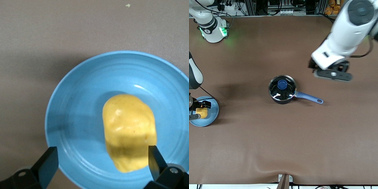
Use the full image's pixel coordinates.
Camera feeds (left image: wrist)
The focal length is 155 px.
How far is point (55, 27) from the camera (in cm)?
18.7
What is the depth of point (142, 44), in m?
0.18
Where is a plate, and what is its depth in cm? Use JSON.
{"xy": [77, 98], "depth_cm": 19.6}
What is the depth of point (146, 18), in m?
0.18
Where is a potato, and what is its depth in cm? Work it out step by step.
Pixel: (129, 131)
Edge pixels: (124, 94), (135, 169)
Apparent size = √((135 − 124)² + (169 − 94)²) = 76 px
Actual size ≈ 8.4 cm
Distance = focal length × actual size ÷ apparent size = 155 × 8.4 ÷ 76 = 17.1 cm
